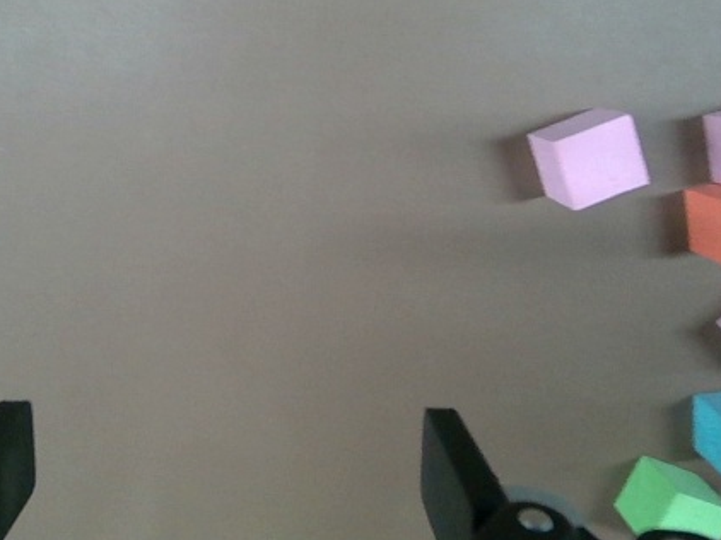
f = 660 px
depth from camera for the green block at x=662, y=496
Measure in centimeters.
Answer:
About 60.1 centimeters
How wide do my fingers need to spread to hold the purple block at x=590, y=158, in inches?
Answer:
About 3.1 inches
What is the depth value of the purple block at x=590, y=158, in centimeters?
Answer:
About 52.5 centimeters
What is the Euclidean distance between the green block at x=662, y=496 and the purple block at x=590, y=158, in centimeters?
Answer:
About 33.2 centimeters
